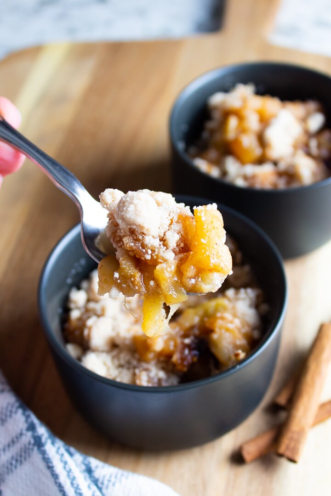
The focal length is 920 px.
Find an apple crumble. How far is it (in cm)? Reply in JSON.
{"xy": [184, 340], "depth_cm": 39.9}
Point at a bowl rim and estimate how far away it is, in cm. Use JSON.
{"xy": [176, 387], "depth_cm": 36.4}
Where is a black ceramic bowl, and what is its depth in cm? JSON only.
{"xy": [179, 401], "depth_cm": 37.0}
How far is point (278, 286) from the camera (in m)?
0.404
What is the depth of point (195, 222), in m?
0.341
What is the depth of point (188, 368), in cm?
39.7
